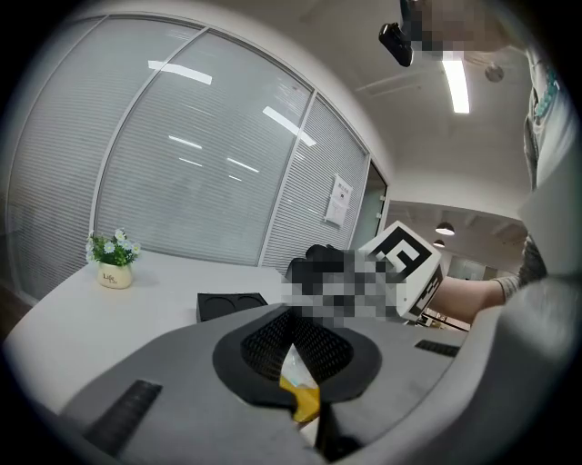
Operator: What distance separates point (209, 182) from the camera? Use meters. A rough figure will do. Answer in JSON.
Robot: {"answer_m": 0.7}
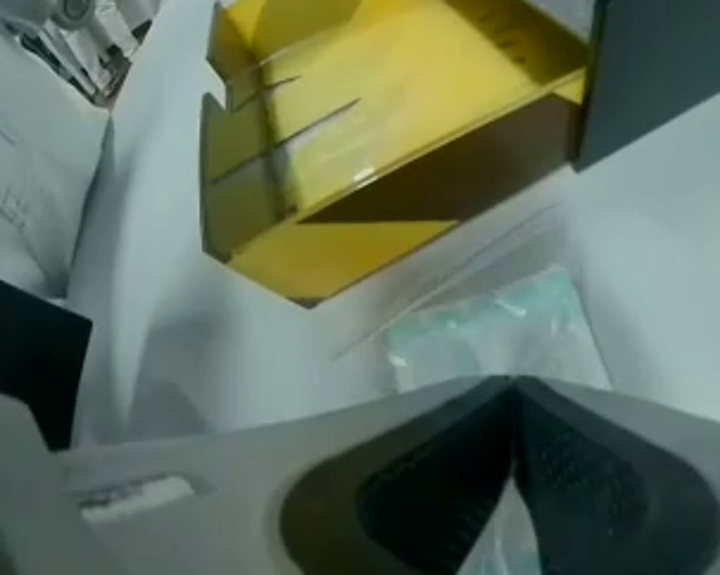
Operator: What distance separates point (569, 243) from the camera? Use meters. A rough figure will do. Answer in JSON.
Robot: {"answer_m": 0.1}
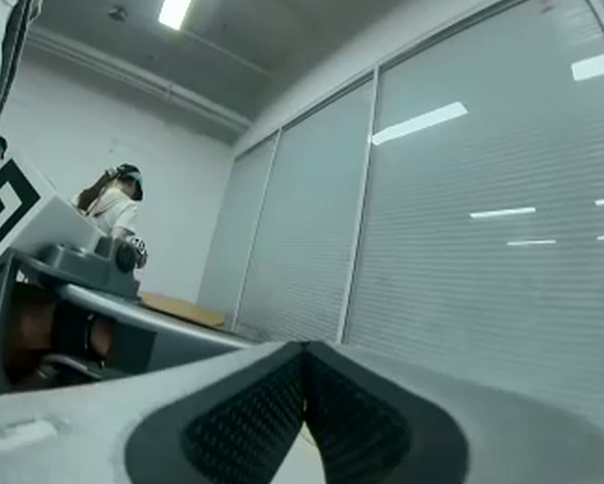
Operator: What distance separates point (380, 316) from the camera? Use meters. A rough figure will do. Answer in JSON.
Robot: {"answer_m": 1.1}
